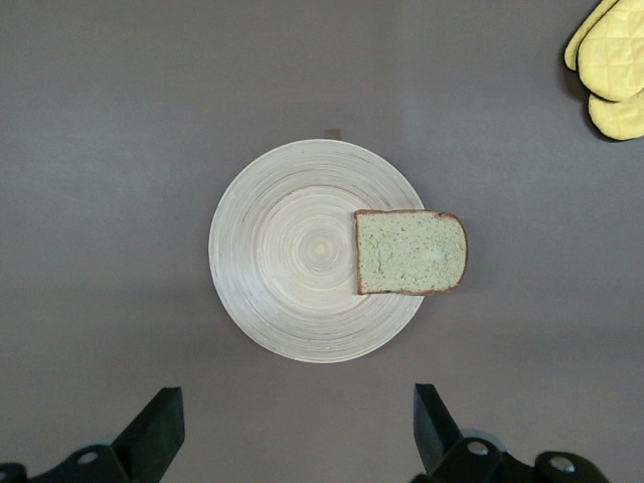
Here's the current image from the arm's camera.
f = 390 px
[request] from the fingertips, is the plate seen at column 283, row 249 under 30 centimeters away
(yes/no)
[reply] No
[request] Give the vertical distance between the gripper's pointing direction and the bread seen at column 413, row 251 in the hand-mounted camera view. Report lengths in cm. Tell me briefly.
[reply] Around 2.6 centimeters up, I think.
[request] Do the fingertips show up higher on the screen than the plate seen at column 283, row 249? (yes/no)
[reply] No.
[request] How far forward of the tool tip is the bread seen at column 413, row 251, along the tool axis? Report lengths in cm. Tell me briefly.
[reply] 34.0 centimeters more.
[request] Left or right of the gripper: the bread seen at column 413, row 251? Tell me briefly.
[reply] Right, I think.
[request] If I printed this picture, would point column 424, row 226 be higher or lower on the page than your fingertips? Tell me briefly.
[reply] Point column 424, row 226 is higher in the picture.
